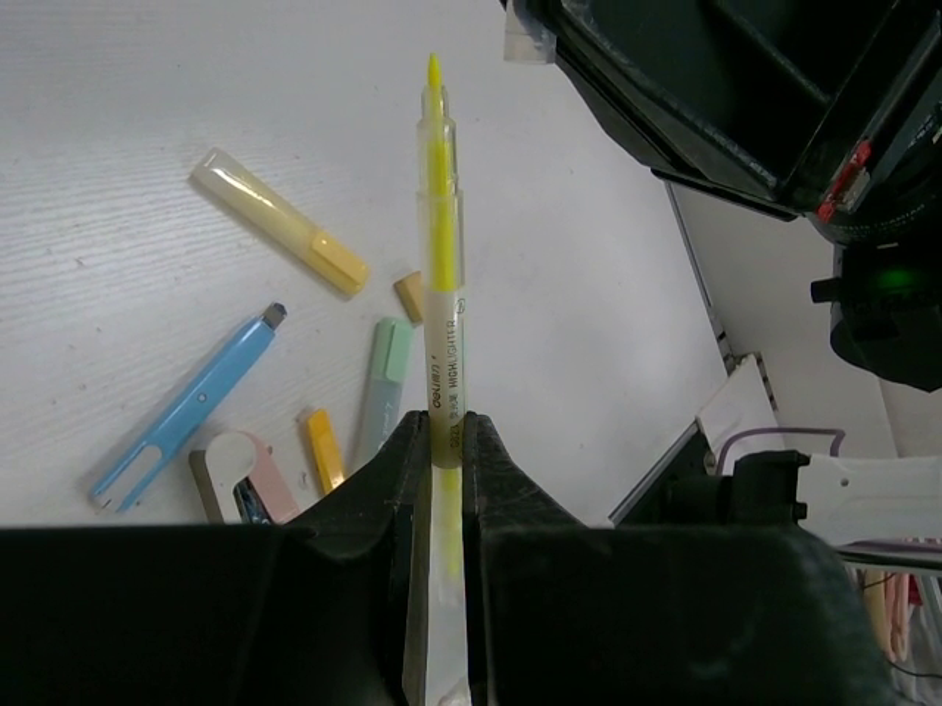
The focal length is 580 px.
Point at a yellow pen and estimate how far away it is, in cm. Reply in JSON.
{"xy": [439, 194], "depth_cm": 11.8}
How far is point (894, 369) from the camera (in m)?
0.24
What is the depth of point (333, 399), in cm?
36.6
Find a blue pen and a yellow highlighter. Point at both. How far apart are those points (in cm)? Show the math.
Blue pen: pixel (162, 441), depth ≈ 28.7 cm
Yellow highlighter: pixel (221, 175), depth ≈ 33.4 cm
Gap in the image plane ≈ 14.9 cm
Depth gap = 33.4 − 28.7 = 4.7 cm
Total distance = √(gap in the image plane² + depth gap²) = √(14.9² + 4.7²) = 15.6 cm
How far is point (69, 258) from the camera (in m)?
0.28
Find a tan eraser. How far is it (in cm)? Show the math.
Position in the image: (409, 286)
Edge pixels: (407, 276), (410, 318)
Span in the image = √((410 − 407)² + (318 − 276)²) = 42 px
Actual span ≈ 3.0 cm
Depth = focal length × actual span ÷ span in the image = 580 × 3.0 ÷ 42 = 41.4 cm
